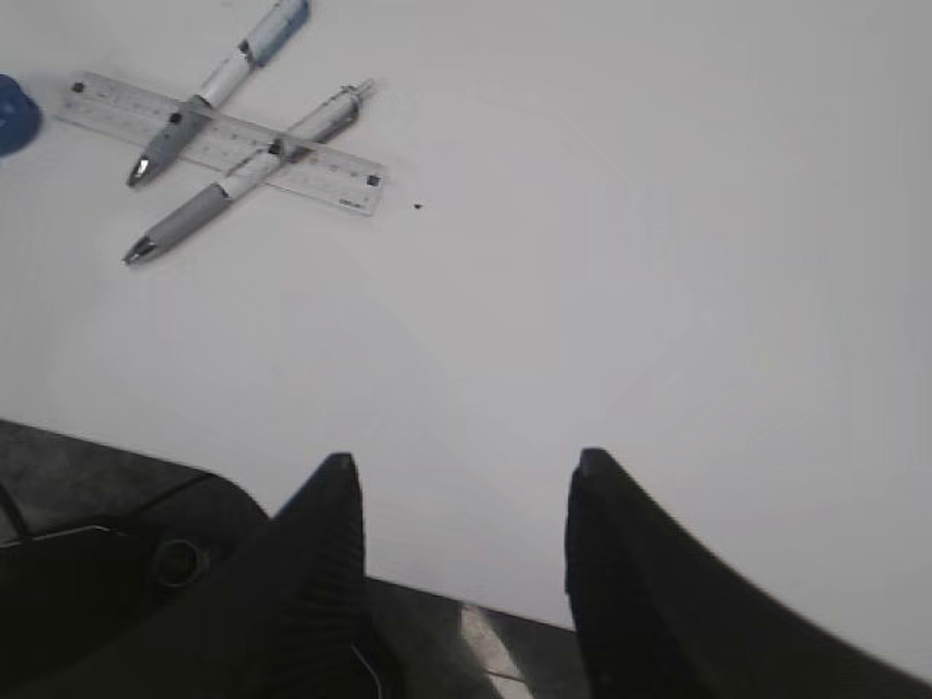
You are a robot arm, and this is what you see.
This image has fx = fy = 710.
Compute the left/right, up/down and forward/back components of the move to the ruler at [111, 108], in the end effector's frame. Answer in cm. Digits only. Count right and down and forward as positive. -16.4, -2.3, 26.4
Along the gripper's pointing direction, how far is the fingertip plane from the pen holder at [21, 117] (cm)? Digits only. 25.8
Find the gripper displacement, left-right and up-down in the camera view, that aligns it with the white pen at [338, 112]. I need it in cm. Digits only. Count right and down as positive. -5.6, -2.1
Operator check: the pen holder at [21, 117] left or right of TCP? left
